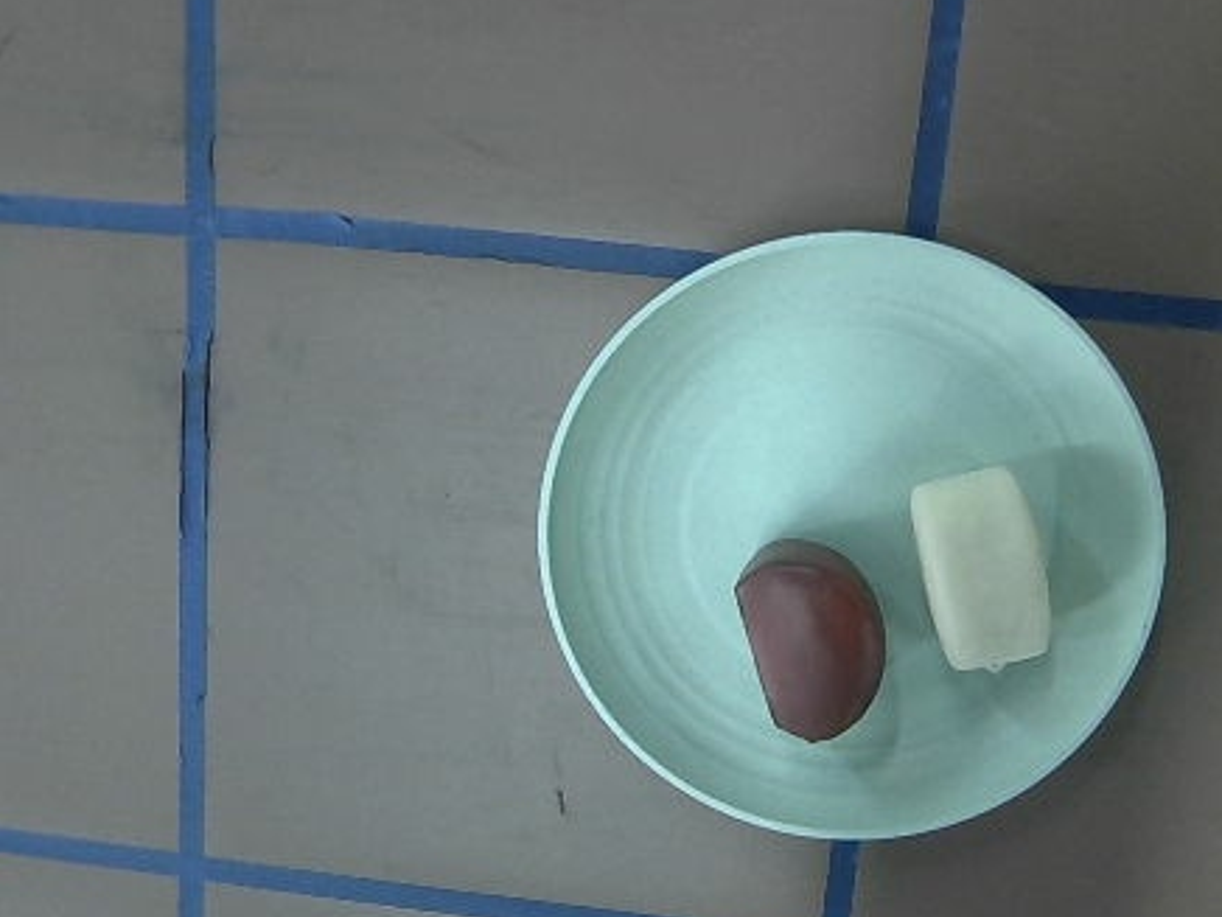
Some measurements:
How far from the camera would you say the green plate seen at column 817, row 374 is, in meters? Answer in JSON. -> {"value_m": 0.429}
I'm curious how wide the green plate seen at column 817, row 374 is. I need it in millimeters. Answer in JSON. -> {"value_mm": 200}
